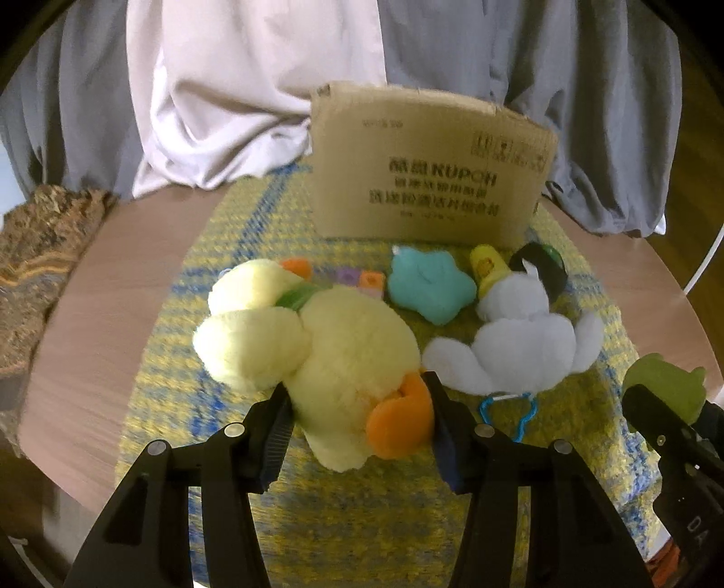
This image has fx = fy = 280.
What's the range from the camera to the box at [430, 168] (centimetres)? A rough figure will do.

22 cm

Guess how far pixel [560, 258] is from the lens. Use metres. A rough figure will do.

0.21 m

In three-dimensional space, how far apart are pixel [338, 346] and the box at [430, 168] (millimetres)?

200 mm

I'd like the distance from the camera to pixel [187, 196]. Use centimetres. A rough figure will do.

39 cm

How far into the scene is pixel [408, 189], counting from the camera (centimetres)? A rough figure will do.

24 cm

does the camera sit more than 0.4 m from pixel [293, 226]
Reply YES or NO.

NO

